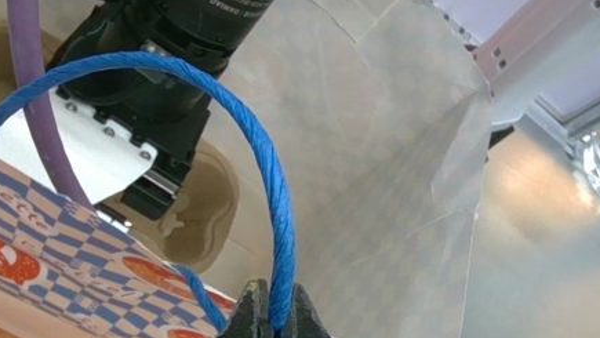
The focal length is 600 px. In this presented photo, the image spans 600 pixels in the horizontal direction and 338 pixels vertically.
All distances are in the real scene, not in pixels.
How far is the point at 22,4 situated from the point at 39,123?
0.038 m

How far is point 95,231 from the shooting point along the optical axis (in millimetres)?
207

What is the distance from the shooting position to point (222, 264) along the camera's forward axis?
494 millimetres

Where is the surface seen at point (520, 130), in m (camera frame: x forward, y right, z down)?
(0.830, 0.300, -0.051)

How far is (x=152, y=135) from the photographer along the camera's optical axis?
0.956 feet

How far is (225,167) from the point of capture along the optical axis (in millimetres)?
430

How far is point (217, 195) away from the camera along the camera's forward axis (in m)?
0.426

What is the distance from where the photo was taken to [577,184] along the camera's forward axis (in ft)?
2.787

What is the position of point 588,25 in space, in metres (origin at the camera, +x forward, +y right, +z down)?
(0.412, 0.192, -0.095)

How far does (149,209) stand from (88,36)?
8.9 centimetres

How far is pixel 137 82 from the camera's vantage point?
10.95 inches

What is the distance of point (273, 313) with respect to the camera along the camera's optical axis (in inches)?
4.66

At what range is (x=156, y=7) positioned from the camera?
25.2 centimetres

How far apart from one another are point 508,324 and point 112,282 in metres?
0.525

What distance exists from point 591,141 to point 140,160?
753 millimetres

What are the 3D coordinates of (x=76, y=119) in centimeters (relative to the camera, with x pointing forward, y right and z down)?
(27.3, -10.3, -2.2)
